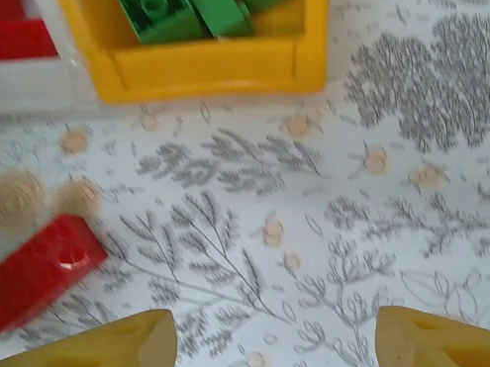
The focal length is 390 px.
For the red brick located at <36, 271> to be deleted by the crop, which half of the frame should be trimmed off, right or left?
A: right
B: left

B

After a quarter turn to the right, which edge would the white bin located at <11, 95> be closer to, the top or bottom?
A: top
B: bottom

A

